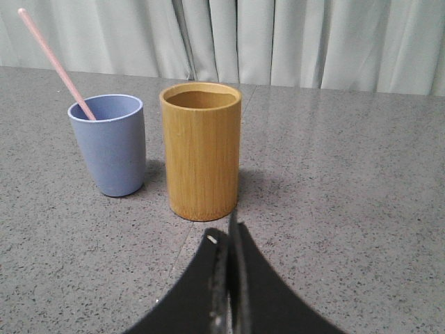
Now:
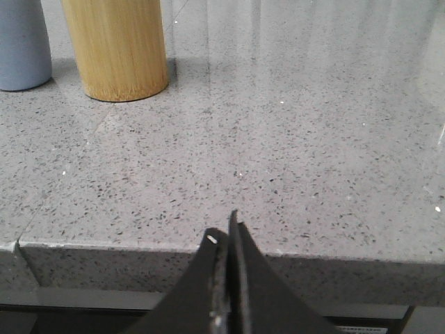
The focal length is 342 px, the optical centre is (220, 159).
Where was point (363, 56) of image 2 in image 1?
[414, 187]
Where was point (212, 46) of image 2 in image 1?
[275, 157]
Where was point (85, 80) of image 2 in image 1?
[172, 200]
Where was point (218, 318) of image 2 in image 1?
on the gripper
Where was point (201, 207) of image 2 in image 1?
out of view
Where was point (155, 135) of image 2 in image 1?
hidden
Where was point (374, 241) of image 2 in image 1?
out of view
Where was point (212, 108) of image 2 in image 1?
[274, 240]
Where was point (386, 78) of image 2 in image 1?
[434, 221]
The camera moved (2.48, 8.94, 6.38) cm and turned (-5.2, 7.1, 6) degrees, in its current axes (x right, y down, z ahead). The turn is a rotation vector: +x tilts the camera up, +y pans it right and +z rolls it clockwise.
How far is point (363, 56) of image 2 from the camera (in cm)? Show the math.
Match in image 1: (414, 187)
Lens distortion: small
Without the rotation = (414, 187) rotated by (5.2, -7.1, -6) degrees = (361, 138)
Disparity in y = 138 - 56 = 82 px
Pixels from centre = 138 - 159 = -21 px
Depth = (focal length * move down - pixels from centre * move ahead) / disparity = (342 * 8.94 - (-21) * 6.38) / 82 = (3057.48 - (-133.98)) / 82 = 3191.46 / 82 = 38.9 cm
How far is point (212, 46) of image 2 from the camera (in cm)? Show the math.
Match in image 1: (275, 157)
Lens distortion: small
Without the rotation = (275, 157) rotated by (5.2, -7.1, -6) degrees = (230, 123)
Disparity in y = 123 - 46 = 77 px
Pixels from centre = 123 - 159 = -36 px
Depth = (focal length * move down - pixels from centre * move ahead) / disparity = (342 * 8.94 - (-36) * 6.38) / 77 = (3057.48 - (-229.68)) / 77 = 3287.16 / 77 = 42.7 cm
